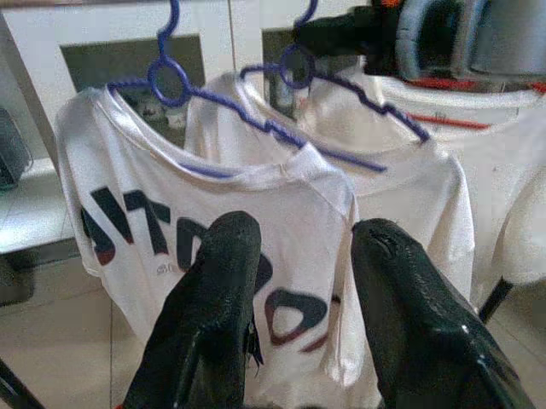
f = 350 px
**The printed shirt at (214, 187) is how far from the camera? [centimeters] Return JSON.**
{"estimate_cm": 33.1}

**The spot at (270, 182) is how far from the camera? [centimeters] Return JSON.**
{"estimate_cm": 30.3}

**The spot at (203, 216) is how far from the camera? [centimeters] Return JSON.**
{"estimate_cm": 35.9}

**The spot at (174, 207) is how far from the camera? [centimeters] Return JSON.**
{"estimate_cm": 36.8}

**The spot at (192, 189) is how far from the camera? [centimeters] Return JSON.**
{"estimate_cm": 34.4}

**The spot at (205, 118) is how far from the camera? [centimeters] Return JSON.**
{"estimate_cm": 36.6}

